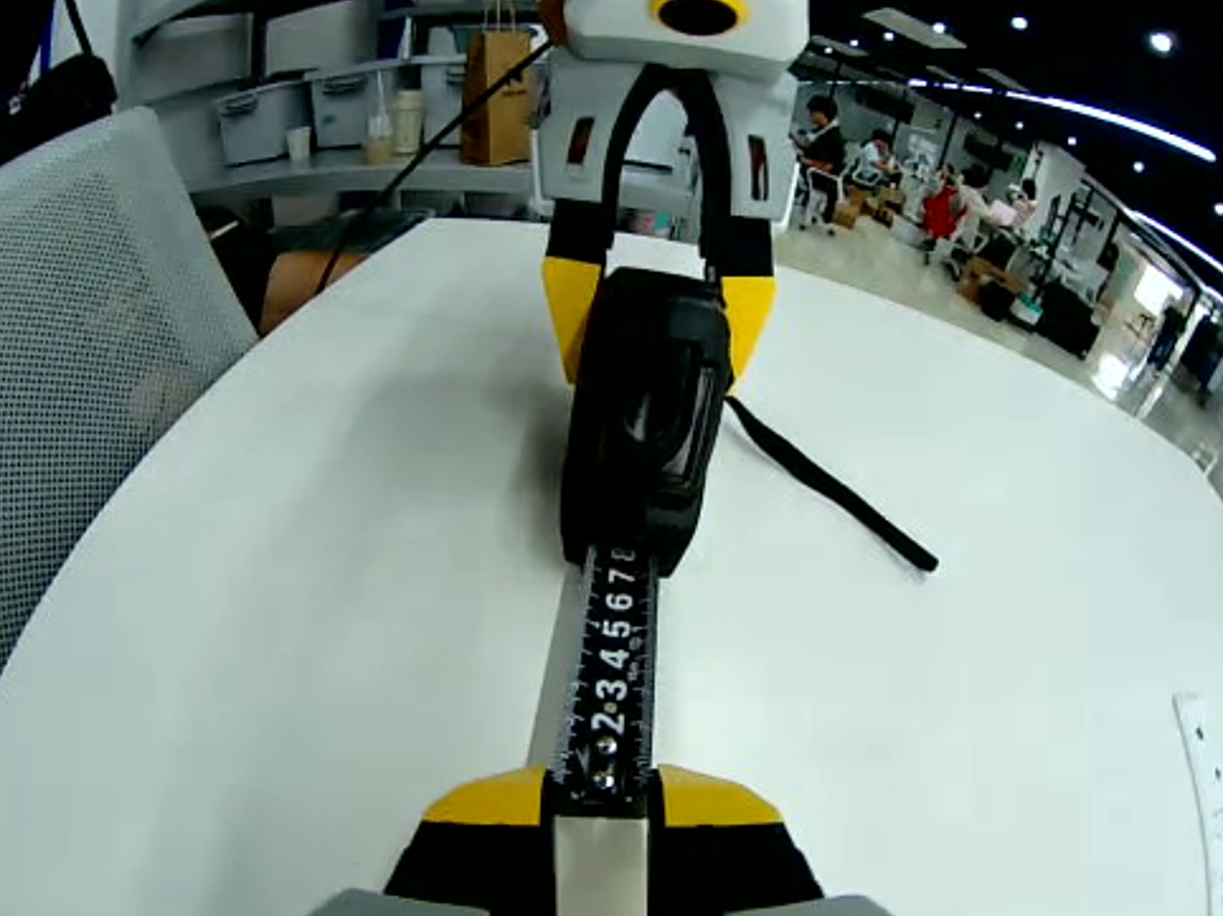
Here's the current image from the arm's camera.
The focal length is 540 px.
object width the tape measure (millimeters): 21
